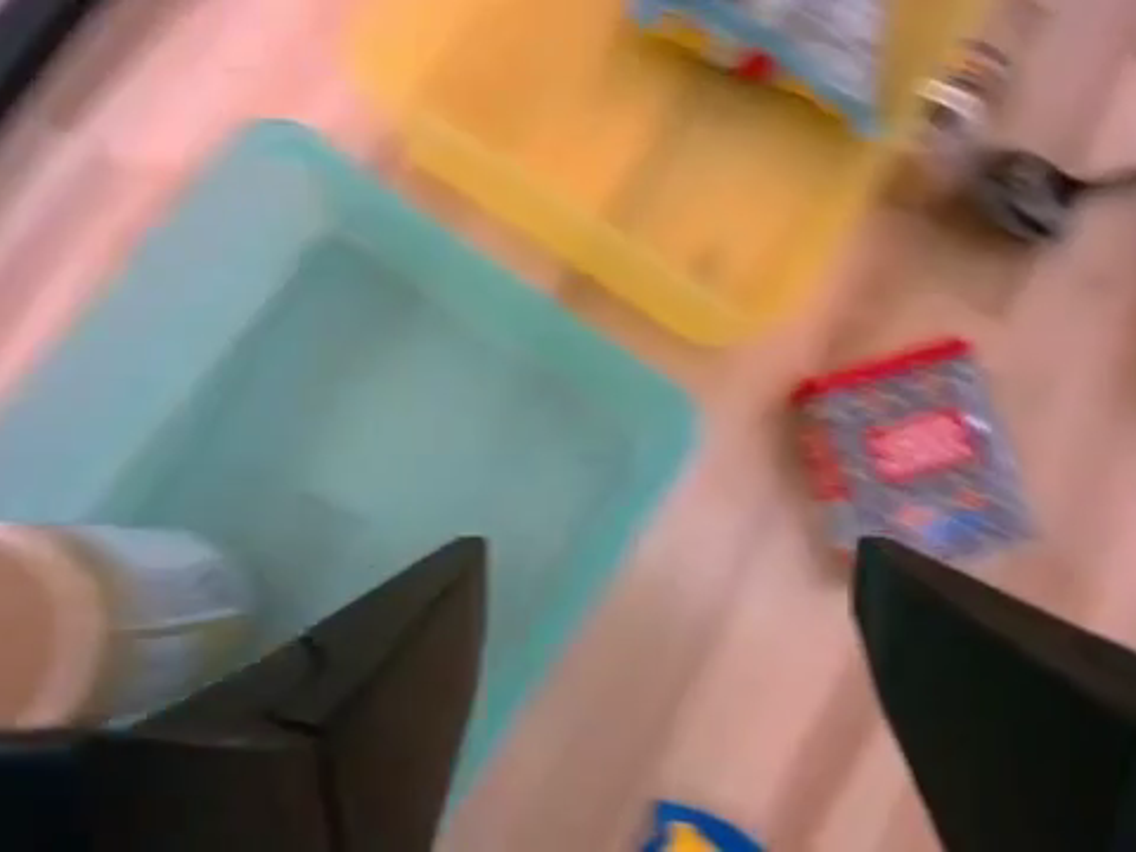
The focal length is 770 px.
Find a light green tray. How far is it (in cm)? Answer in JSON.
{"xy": [325, 398], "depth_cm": 30.5}
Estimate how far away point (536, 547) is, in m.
0.30
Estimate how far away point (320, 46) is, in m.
0.33
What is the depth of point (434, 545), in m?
0.30
